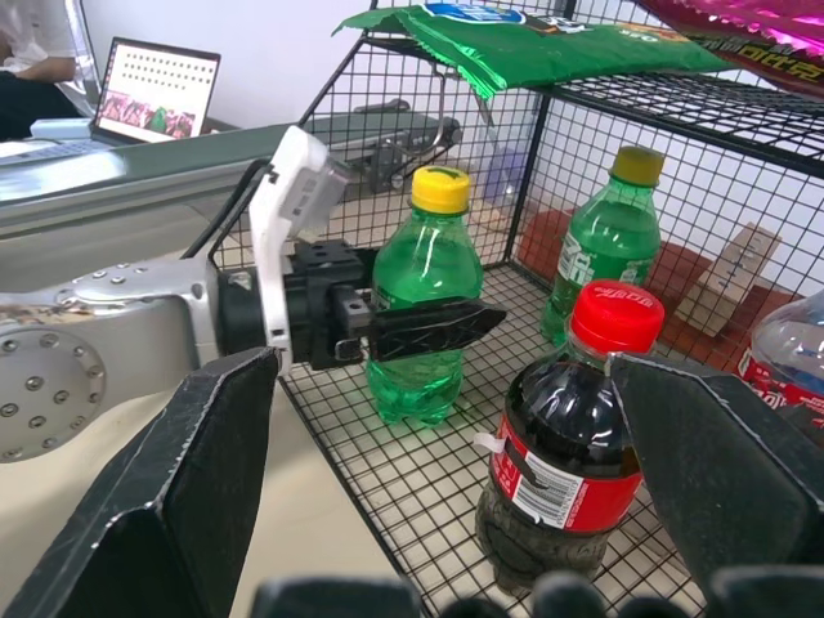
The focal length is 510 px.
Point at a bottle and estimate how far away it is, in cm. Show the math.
Location: (613, 237)
Edge pixels: (567, 234), (650, 264)
Size in pixels = sqrt((650 - 567)**2 + (264 - 234)**2) = 88 px
True size ~ 5.9 cm
Distance from the camera = focal length * true size / size in pixels = 510 * 5.9 / 88 = 34.2 cm
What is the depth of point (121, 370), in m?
0.21
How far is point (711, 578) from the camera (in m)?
0.07
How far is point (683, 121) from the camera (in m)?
0.18
